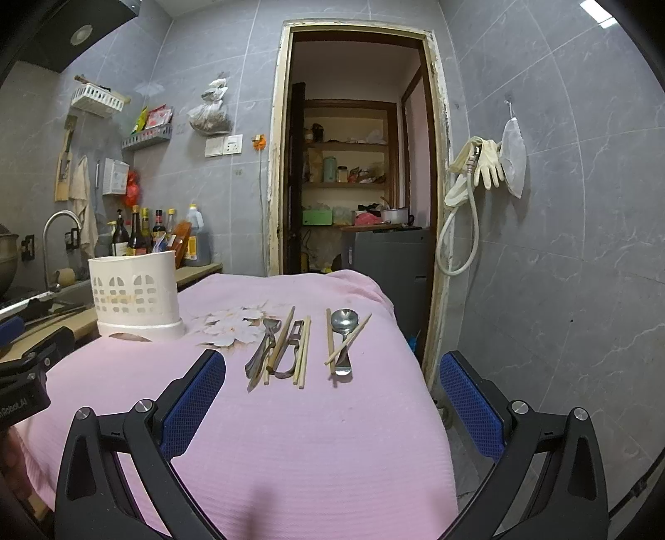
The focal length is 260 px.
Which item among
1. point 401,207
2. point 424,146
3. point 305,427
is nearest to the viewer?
point 305,427

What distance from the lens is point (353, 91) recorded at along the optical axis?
1916 millimetres

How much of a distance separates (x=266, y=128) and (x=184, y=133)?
0.41m

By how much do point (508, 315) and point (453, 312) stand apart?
345 millimetres

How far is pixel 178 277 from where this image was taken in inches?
28.78

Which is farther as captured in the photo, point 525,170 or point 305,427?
point 525,170

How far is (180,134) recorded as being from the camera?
895 mm

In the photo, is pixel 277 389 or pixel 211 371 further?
pixel 277 389

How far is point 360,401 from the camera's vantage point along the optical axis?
0.22 meters

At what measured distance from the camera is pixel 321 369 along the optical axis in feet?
0.91

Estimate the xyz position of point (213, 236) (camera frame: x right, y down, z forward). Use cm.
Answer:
(-49.3, -17.1, 99.5)

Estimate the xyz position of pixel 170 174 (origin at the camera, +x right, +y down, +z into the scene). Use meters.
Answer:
(-0.727, -0.469, 0.934)

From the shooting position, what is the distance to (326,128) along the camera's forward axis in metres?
2.12

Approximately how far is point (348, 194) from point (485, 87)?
1657mm

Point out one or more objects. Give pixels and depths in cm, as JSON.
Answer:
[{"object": "pink cloth", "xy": [291, 436], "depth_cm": 17.5}, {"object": "metal spoon", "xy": [344, 328], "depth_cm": 36.3}, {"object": "open doorway", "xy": [353, 166], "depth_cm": 221.7}, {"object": "white slotted utensil holder", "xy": [135, 295], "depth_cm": 29.7}, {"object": "peeler", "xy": [291, 349], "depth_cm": 32.3}]

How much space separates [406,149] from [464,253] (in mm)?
1357

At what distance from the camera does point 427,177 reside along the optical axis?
5.080 ft

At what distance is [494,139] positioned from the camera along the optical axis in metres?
0.70
